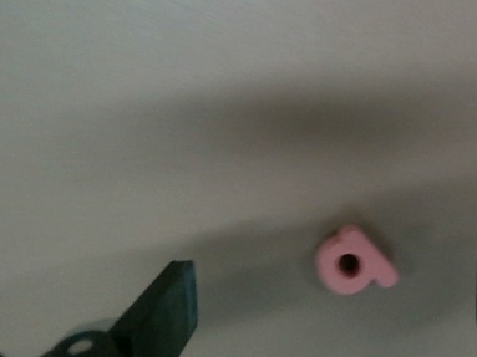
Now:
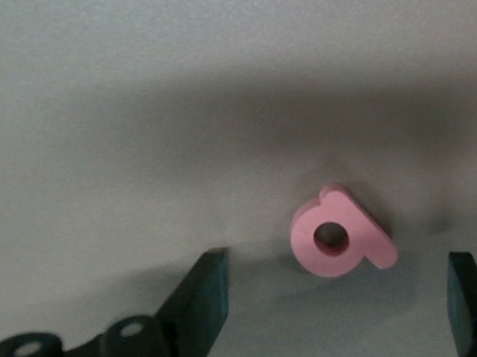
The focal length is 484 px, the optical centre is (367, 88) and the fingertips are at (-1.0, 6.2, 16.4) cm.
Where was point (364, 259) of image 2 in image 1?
[372, 280]
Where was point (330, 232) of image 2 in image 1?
[348, 260]
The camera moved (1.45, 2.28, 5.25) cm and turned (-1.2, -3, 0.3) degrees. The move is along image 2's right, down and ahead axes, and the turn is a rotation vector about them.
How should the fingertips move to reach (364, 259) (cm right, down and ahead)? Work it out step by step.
Match in image 1: (372, 280)
Lens distortion: small
Without the rotation = (372, 280) rotated by (1.2, 3, -0.3) degrees = (398, 269)
Parallax in x = 398 − 364 = 34 px
Pixels from centre = 398 − 367 = 31 px
Depth = (focal length × move right − pixels from centre × move ahead) ÷ parallax = (484 × 1.45 − 31 × 5.25) ÷ 34 = (701.8 − 162.75) ÷ 34 = 539.05 ÷ 34 = 15.9 cm
Right of the camera = (x − centre x) × depth ÷ focal length = (364 − 367) × 15.9 ÷ 484 = -0.1 cm
Down from the camera = (y − centre y) × depth ÷ focal length = (259 − 88) × 15.9 ÷ 484 = 5.6 cm
From the fingertips = (right, down, depth) − fingertips = (-0.1, 5.6, 15.9) − (-1.0, 6.2, 16.4) = (0.9, -0.6, -0.5) cm
Between the fingers? yes
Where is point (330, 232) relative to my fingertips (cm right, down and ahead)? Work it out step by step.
Match in image 1: (348, 260)
Lens distortion: small
Without the rotation = (348, 260) rotated by (1.2, 3, -0.3) degrees = (374, 249)
Parallax in x = 374 − 330 = 44 px
Pixels from centre = 374 − 367 = 7 px
Depth = (focal length × move right − pixels from centre × move ahead) ÷ parallax = (484 × 1.45 − 7 × 5.25) ÷ 44 = (701.8 − 36.75) ÷ 44 = 665.05 ÷ 44 = 15.1 cm
Right of the camera = (x − centre x) × depth ÷ focal length = (330 − 367) × 15.1 ÷ 484 = -1.2 cm
Down from the camera = (y − centre y) × depth ÷ focal length = (232 − 88) × 15.1 ÷ 484 = 4.5 cm
From the fingertips = (right, down, depth) − fingertips = (-1.2, 4.5, 15.1) − (-1.0, 6.2, 16.4) = (-0.2, -1.7, -1.3) cm
Between the fingers? no
